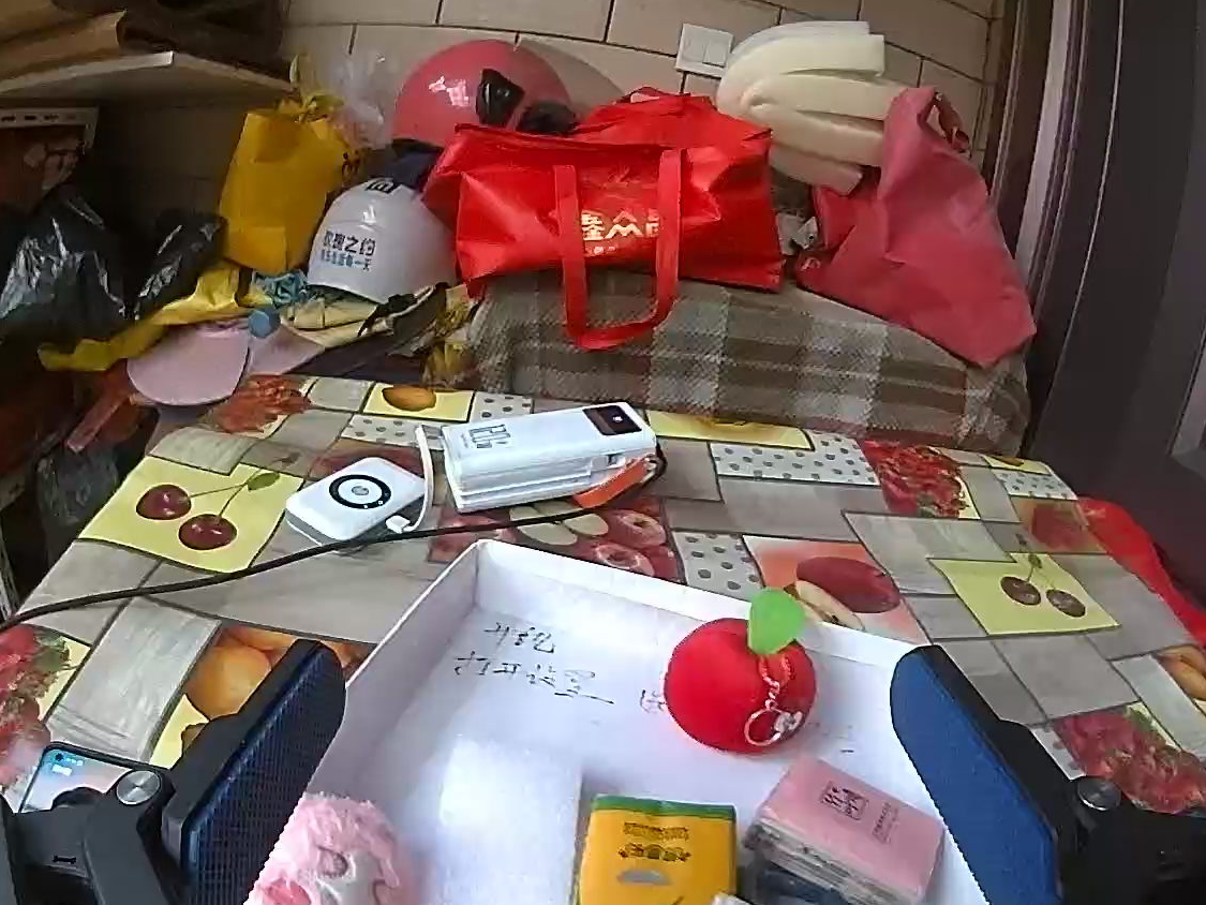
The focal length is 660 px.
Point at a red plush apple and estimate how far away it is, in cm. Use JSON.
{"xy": [741, 687], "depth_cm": 27.2}
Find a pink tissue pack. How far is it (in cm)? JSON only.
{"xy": [824, 822], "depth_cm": 21.4}
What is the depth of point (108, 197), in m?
0.73
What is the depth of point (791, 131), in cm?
77.0
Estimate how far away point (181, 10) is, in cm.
56.1
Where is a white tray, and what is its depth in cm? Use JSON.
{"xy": [615, 624], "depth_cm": 34.2}
